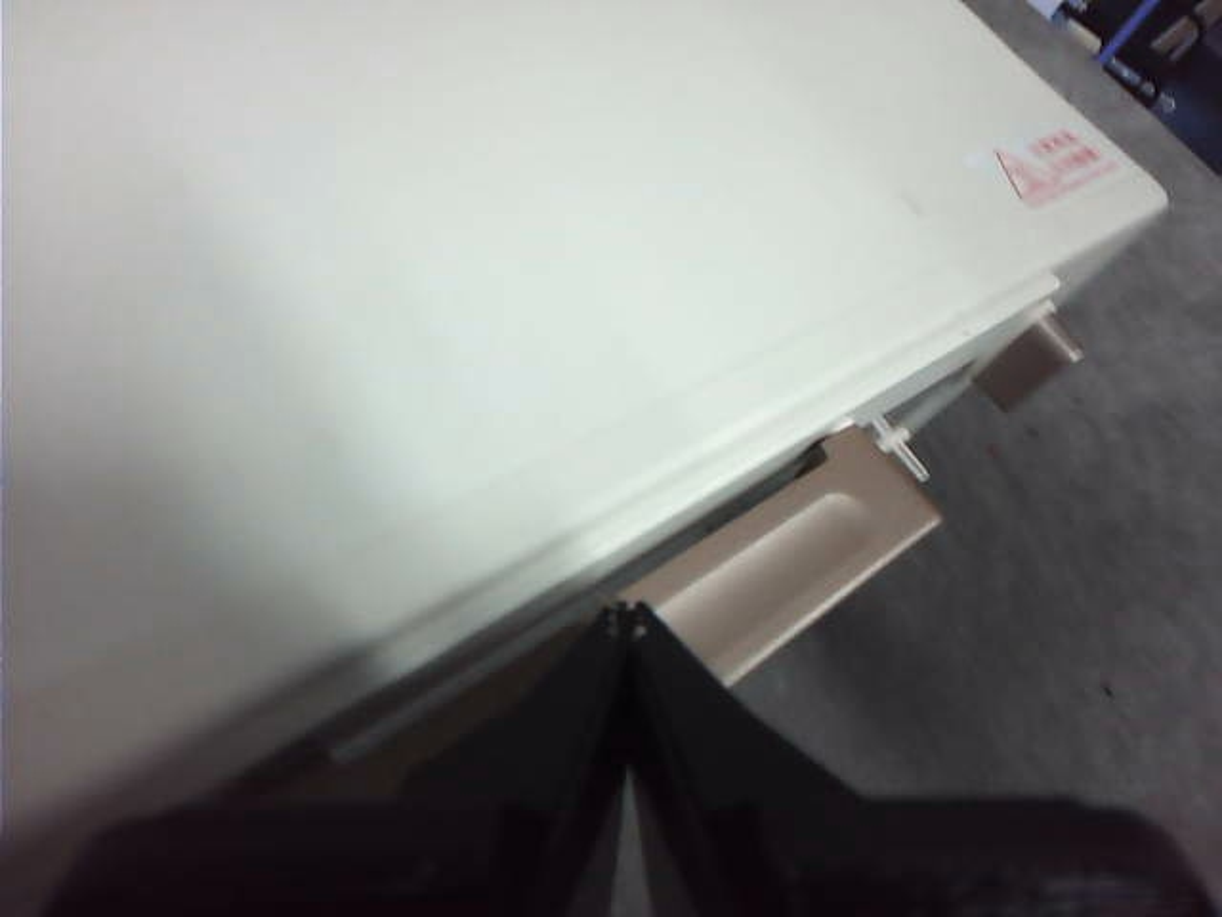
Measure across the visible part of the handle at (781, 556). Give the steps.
Actual size ≈ 2.2 cm
Endpoints: (748, 514), (825, 612)
Size in the image = √((825 − 748)² + (612 − 514)²) = 125 px
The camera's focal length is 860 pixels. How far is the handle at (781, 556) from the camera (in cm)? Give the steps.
Distance from the camera = focal length × actual size / size in the image = 860 × 2.2 / 125 = 15.1 cm
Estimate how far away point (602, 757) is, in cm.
9.9
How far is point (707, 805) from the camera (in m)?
0.076
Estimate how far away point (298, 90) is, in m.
0.161
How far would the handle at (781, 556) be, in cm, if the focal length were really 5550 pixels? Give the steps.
Distance from the camera = focal length × actual size / size in the image = 5550 × 2.2 / 125 = 97.7 cm
